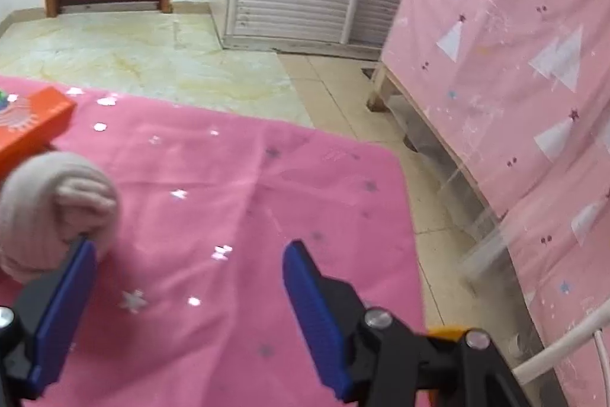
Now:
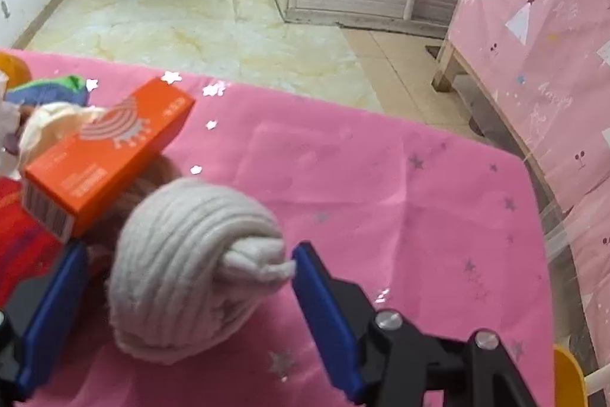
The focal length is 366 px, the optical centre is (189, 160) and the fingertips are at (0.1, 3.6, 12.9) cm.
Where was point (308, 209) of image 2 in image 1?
[168, 188]
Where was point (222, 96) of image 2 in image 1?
[114, 106]
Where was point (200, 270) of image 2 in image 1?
[42, 197]
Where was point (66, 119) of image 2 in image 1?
out of view
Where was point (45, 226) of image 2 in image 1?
out of view
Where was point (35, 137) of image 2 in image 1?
out of view
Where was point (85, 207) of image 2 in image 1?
out of view
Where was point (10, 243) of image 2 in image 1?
out of view
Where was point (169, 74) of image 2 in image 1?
[74, 89]
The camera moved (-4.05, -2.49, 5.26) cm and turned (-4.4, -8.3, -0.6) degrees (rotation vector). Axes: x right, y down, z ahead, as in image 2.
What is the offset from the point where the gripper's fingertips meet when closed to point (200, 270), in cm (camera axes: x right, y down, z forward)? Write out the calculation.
Same point in image 1: (42, 197)
Lens distortion: small
Without the rotation = (42, 197) rotated by (4.4, 8.3, 0.6) degrees = (101, 166)
Shift in y = 166 - 270 = -104 px
Pixels from centre = 166 - 160 = 6 px
Depth = (focal length × move down - pixels from centre × move ahead) / shift = (366 × (-2.49) - 6 × 5.26) / (-104) = (-911.34 - 31.56) / (-104) = -942.9 / (-104) = 9.1 cm
Right of the camera = (x - centre x) × depth / focal length = (200 - 189) × 9.1 / 366 = 0.3 cm
Down from the camera = (y - centre y) × depth / focal length = (270 - 160) × 9.1 / 366 = 2.7 cm
From the fingertips = (right, down, depth) - fingertips = (0.3, 2.7, 9.1) - (0.1, 3.6, 12.9) = (0.2, -0.9, -3.8) cm
Between the fingers? maybe
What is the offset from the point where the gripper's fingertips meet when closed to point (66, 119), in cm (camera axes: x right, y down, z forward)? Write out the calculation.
Same point in image 1: out of view, so can't triangulate
Depth ≈ 15.7 cm
Right of the camera ≈ -5.5 cm
Down from the camera ≈ -1.8 cm
From the fingertips = (right, down, depth) - fingertips = (-5.5, -1.8, 15.7) - (0.1, 3.6, 12.9) = (-5.6, -5.4, 2.8) cm
Between the fingers? no
